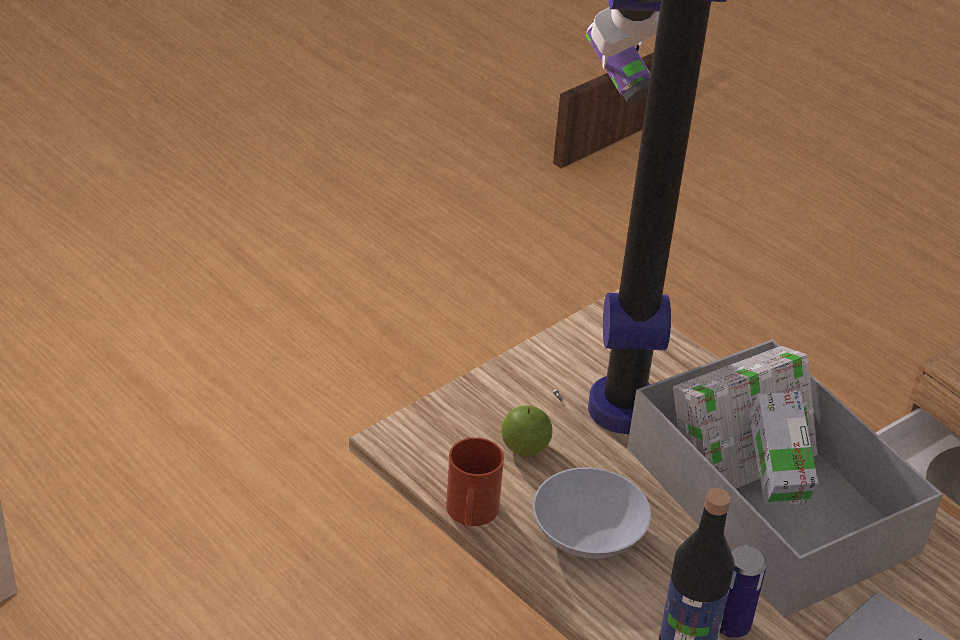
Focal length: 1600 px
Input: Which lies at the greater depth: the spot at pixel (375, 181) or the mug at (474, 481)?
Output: I think the spot at pixel (375, 181).
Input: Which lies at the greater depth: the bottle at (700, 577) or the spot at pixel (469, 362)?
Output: I think the spot at pixel (469, 362).
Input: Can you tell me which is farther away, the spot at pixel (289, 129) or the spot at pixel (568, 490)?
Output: The spot at pixel (289, 129), by depth.
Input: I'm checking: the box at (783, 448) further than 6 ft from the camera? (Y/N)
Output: Y
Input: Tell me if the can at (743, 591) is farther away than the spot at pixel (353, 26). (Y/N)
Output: N
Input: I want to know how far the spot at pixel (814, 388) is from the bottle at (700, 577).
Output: I get 1.7 ft.
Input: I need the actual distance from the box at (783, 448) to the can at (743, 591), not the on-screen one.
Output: Somewhere around 0.8 ft.
